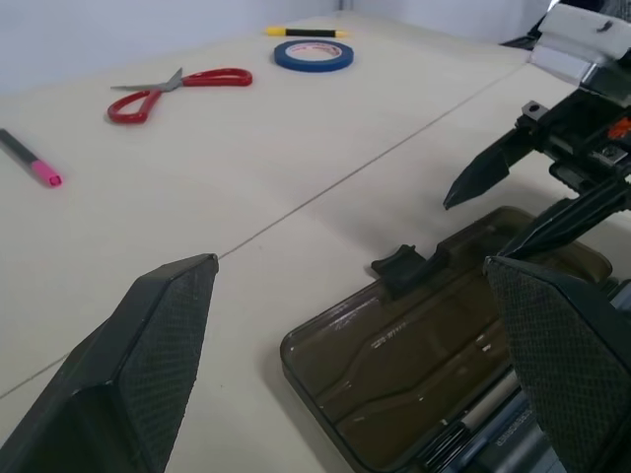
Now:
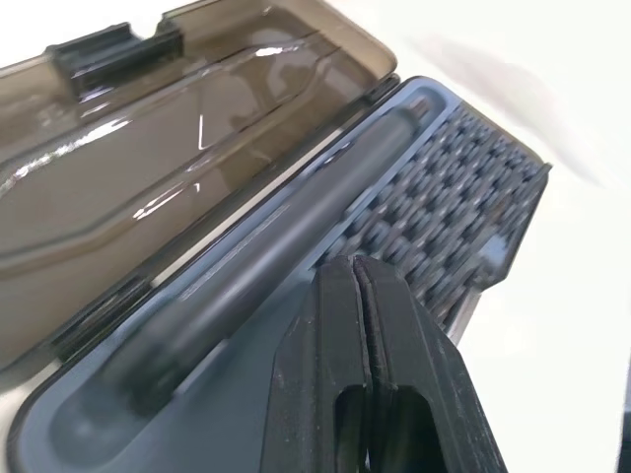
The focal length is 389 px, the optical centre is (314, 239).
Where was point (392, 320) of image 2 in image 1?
on the gripper
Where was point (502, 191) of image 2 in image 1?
out of view
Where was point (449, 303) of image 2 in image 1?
out of view
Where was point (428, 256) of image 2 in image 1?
out of view
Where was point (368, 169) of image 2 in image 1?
out of view
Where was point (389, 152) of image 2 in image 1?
out of view
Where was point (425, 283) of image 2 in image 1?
out of view
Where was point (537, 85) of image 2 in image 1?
out of view
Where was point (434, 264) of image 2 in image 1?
out of view
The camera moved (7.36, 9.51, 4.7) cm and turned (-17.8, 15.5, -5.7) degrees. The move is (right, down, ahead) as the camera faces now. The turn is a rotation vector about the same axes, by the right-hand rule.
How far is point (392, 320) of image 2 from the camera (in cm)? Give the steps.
Same point in image 1: it moves with the camera, so can't triangulate
Depth: about 6.6 cm
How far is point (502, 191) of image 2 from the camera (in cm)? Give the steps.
Same point in image 1: out of view, so can't triangulate
Depth: about 15.9 cm
